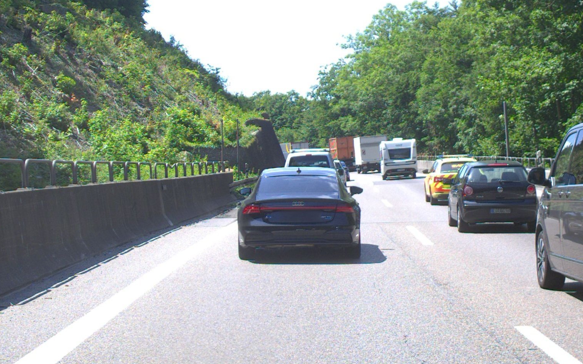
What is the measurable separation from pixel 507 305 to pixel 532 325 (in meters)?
1.78

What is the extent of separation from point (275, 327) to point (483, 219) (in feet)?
47.5

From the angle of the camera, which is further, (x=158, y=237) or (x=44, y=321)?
(x=158, y=237)

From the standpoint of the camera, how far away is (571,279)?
47.6 feet

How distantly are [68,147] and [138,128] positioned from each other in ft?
35.3

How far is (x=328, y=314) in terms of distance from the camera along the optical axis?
13.4 metres

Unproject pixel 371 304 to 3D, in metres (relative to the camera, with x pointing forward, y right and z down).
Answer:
(14.22, 0.85, 1.30)

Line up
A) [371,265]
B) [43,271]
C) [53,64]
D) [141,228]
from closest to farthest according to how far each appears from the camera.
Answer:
[43,271], [371,265], [141,228], [53,64]

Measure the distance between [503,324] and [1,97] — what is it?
46.0m

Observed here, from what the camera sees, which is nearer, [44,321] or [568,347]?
[568,347]

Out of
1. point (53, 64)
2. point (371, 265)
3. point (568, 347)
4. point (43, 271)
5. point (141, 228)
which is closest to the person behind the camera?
point (568, 347)

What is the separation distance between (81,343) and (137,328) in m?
1.06

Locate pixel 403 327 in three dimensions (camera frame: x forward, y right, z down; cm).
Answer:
(1221, 103, 133)

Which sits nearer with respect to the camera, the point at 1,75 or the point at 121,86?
the point at 1,75

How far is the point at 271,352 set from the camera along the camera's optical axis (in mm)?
10615

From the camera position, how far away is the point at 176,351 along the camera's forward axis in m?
10.7

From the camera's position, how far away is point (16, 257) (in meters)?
15.5

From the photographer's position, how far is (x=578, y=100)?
199ft

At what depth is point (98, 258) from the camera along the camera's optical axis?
20318 millimetres

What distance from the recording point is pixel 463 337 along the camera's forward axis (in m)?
11.5

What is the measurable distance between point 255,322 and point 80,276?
5.73 meters

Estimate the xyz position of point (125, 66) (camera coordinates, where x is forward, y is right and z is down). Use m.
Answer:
(73.66, -9.25, -6.39)

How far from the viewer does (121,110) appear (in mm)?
66757
